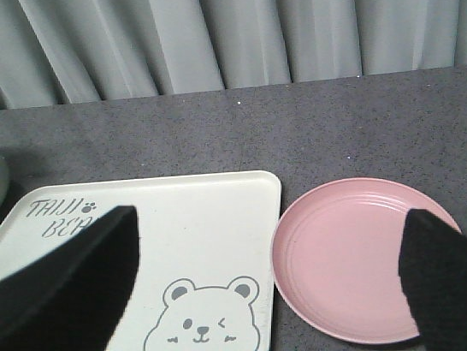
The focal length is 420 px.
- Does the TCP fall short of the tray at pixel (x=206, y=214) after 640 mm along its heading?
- No.
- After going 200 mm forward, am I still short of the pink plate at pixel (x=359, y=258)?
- Yes.
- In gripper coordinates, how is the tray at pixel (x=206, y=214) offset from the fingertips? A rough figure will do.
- You'd move 81 mm left, 221 mm down and 366 mm forward.
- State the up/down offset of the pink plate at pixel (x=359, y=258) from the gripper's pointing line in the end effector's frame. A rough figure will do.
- Nudge it 216 mm down.
